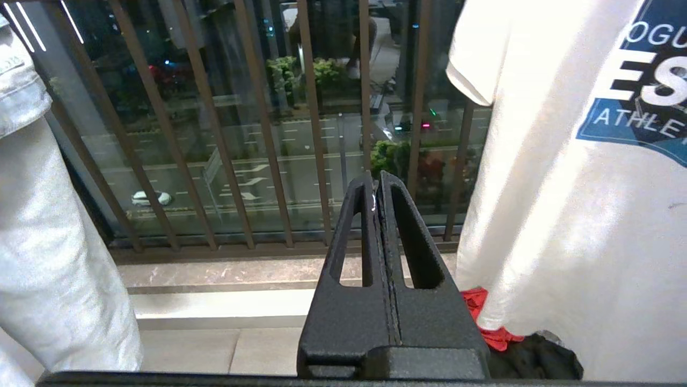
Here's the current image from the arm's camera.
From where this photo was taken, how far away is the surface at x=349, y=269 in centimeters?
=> 108.8 cm.
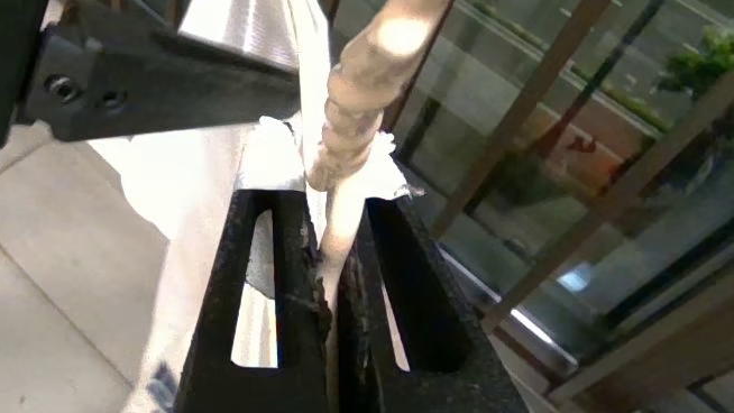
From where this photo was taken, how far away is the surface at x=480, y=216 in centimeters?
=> 94.3 cm.
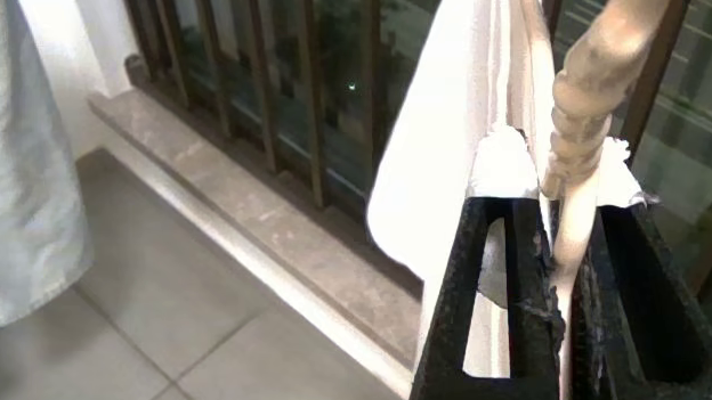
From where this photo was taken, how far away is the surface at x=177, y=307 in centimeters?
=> 166.5 cm.
